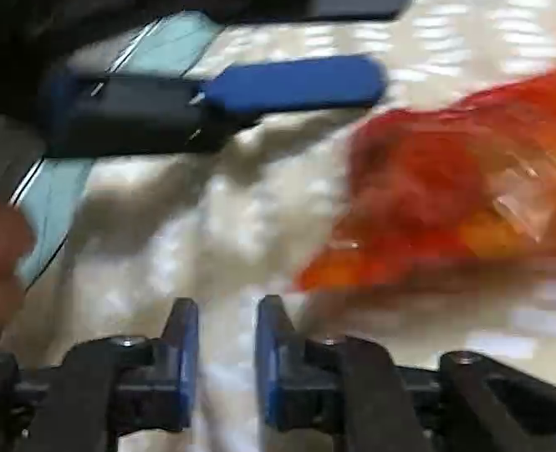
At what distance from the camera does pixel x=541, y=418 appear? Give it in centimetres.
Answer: 7.7 cm
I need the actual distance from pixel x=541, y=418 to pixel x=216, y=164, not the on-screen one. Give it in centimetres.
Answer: 17.9 cm
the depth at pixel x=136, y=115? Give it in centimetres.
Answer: 20.3 cm
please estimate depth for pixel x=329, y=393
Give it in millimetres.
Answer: 91 mm
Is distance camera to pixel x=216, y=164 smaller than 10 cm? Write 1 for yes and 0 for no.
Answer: 0
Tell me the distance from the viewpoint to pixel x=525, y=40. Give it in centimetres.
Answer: 18.2 cm
